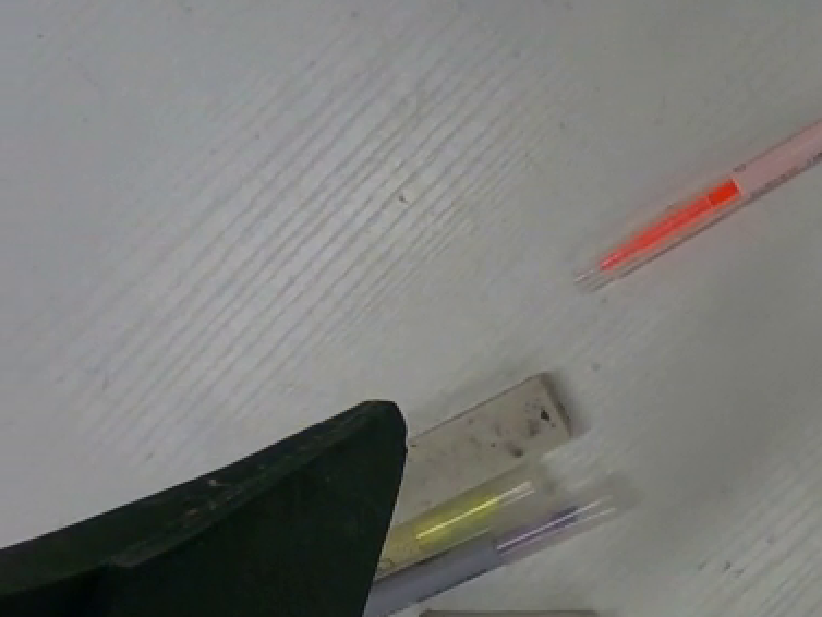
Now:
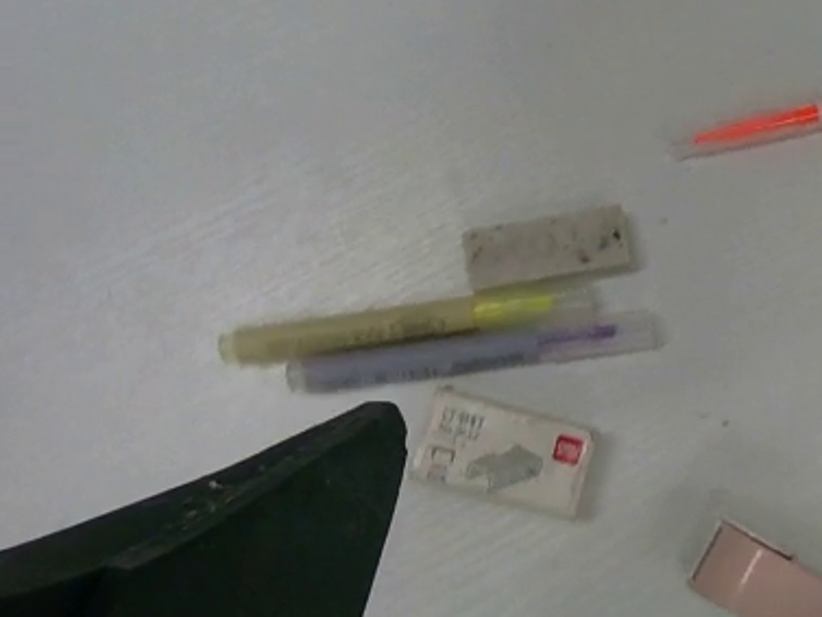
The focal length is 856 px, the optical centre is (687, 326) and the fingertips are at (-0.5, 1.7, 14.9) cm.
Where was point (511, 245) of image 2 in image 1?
[433, 461]
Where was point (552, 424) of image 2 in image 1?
out of view
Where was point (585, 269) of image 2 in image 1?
[521, 461]
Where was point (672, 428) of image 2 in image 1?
[671, 587]
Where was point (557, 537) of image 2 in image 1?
out of view
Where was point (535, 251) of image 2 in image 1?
[461, 461]
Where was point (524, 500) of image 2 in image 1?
out of view
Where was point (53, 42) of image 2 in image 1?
out of view
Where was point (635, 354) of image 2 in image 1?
[607, 522]
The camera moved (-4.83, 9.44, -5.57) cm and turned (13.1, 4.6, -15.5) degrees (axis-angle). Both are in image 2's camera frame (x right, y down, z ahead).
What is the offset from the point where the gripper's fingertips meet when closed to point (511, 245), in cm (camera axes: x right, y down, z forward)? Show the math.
Same point in image 1: (433, 461)
Lens distortion: small
Without the rotation = (433, 461) rotated by (-13.1, -4.6, 15.5) degrees = (283, 586)
Parallax in y = 586 − 245 = 341 px
Pixels from centre = 586 − 326 = 260 px
Depth = (focal length × move down − pixels from centre × move ahead) ÷ parallax = (856 × 9.44 − 260 × (-5.57)) ÷ 341 = (8080.64 − (-1448.2)) ÷ 341 = 9528.84 ÷ 341 = 27.9 cm
Right of the camera = (x − centre x) × depth ÷ focal length = (511 − 687) × 27.9 ÷ 856 = -5.7 cm
Down from the camera = (y − centre y) × depth ÷ focal length = (245 − 326) × 27.9 ÷ 856 = -2.6 cm
From the fingertips = (right, down, depth) − fingertips = (-5.7, -2.6, 27.9) − (-0.5, 1.7, 14.9) = (-5.2, -4.3, 13.0) cm
Between the fingers? no
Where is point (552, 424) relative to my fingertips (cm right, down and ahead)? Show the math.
Same point in image 1: out of view, so can't triangulate
Depth ≈ 27.1 cm
Right of the camera = (x − centre x) × depth ÷ focal length = (552 − 687) × 27.1 ÷ 856 = -4.3 cm
Down from the camera = (y − centre y) × depth ÷ focal length = (424 − 326) × 27.1 ÷ 856 = 3.1 cm
From the fingertips = (right, down, depth) − fingertips = (-4.3, 3.1, 27.1) − (-0.5, 1.7, 14.9) = (-3.8, 1.4, 12.2) cm
Between the fingers? no
